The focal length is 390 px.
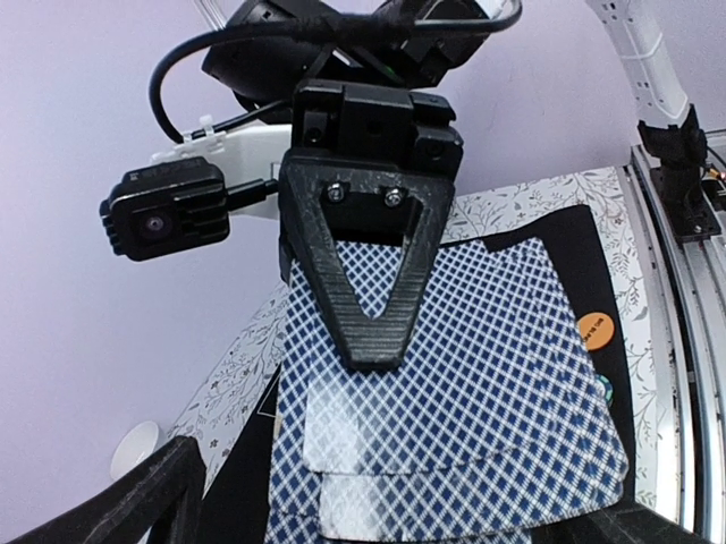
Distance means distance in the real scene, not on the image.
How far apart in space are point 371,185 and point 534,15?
639mm

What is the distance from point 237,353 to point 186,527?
0.65 metres

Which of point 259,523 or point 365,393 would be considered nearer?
point 365,393

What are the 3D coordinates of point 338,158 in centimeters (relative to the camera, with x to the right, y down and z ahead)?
(-0.8, -4.1, 14.2)

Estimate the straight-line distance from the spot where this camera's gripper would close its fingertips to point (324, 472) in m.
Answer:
0.02

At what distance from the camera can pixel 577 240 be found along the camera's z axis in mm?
479

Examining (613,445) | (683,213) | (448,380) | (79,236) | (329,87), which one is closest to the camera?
(613,445)

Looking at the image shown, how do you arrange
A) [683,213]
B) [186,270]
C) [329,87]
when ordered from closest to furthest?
[329,87] < [683,213] < [186,270]

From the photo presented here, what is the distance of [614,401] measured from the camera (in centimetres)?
29.1

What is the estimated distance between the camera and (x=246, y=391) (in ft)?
1.94

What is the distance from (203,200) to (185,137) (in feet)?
0.11

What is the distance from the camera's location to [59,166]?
0.49 meters

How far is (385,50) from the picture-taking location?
0.20m

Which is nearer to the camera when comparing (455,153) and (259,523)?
(455,153)

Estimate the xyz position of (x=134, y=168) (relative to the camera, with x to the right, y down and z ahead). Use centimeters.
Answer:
(-41.1, -18.0, 61.0)

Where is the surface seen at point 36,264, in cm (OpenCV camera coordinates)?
(-50.0, -0.3, 45.6)

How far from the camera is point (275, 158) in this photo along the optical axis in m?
0.17

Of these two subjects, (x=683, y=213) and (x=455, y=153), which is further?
(x=683, y=213)

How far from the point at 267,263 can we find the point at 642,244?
0.72 m

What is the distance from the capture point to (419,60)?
195 millimetres

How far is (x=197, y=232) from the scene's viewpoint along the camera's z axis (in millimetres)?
154

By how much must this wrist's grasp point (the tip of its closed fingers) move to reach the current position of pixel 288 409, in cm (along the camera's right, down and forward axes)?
(-1.9, -1.5, 0.0)

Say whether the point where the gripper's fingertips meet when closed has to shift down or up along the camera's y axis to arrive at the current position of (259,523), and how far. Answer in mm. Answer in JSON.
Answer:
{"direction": "down", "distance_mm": 239}

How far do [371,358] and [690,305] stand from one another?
0.42 m

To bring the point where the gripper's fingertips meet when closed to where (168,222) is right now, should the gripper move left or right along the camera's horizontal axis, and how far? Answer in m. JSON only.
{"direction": "left", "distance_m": 0.078}

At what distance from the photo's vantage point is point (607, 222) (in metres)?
0.49
